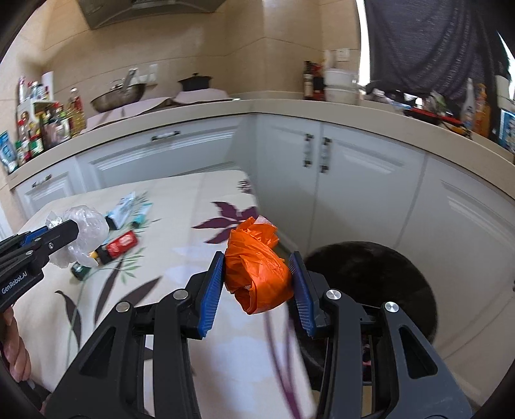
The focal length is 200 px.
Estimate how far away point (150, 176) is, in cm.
72.7
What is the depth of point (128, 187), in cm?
45.3
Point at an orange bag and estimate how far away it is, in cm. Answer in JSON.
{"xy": [258, 277], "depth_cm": 9.3}
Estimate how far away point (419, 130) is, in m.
0.298
